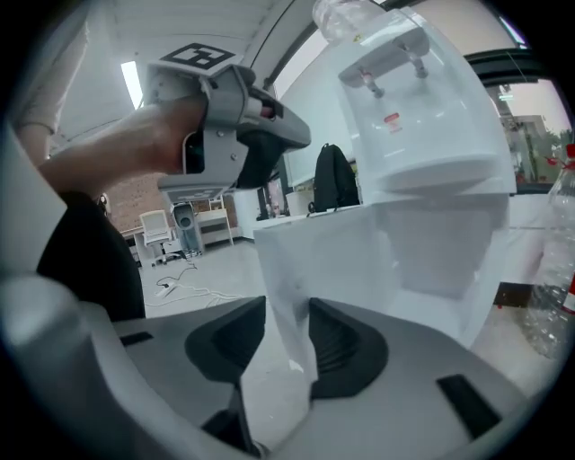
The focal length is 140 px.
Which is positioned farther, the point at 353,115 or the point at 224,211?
the point at 224,211

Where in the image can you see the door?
[306,252]

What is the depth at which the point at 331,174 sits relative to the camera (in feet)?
2.746

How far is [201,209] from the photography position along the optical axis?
2.703 meters

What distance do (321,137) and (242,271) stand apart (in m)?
1.426

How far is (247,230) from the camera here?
255.3 centimetres

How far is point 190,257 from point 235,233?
132.9 cm

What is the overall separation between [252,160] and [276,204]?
6.360 feet

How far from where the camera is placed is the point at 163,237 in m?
1.908

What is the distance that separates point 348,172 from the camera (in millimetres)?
816

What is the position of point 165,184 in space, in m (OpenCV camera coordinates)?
(-0.082, -0.031, 0.069)

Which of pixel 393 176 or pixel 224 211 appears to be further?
pixel 224 211

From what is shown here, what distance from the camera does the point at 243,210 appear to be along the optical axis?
2563mm

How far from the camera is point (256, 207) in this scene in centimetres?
242.6

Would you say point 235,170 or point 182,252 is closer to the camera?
point 235,170

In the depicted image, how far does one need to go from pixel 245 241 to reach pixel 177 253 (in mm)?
1392

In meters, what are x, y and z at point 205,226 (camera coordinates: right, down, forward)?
(-1.906, -0.095, 2.805)

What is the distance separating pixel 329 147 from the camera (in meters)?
0.880
